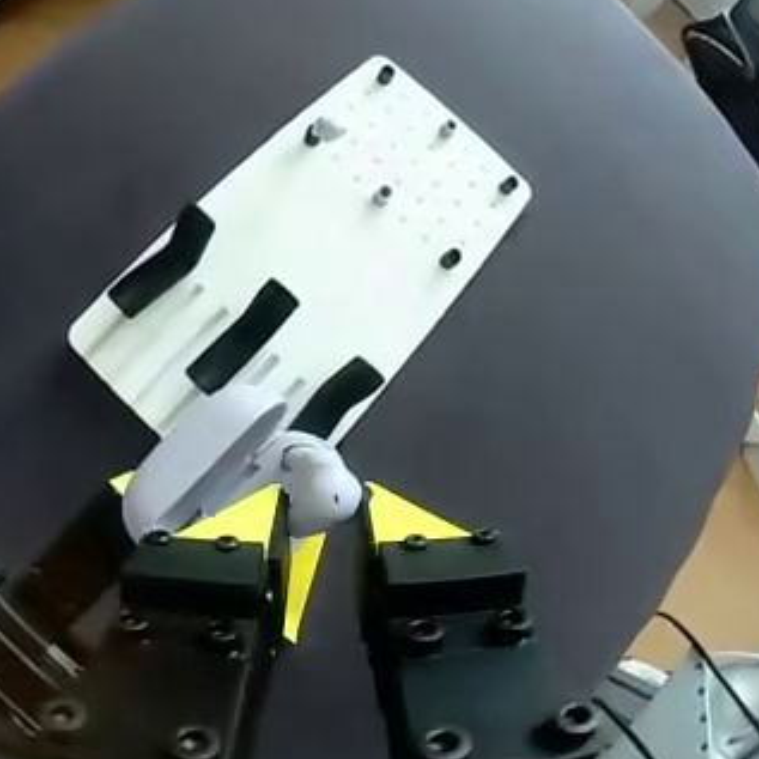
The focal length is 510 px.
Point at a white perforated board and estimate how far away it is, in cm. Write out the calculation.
Position in the image: (298, 211)
Edge pixels: (220, 183), (399, 370)
Span in pixels = sqrt((399 - 220)^2 + (370 - 183)^2) = 259 px
Actual span: about 15.9 cm
Distance from the camera = focal length * actual span / span in pixels = 510 * 15.9 / 259 = 31.3 cm
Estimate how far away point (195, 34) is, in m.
0.329
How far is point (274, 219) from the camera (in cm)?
30.5
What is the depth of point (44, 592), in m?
0.107
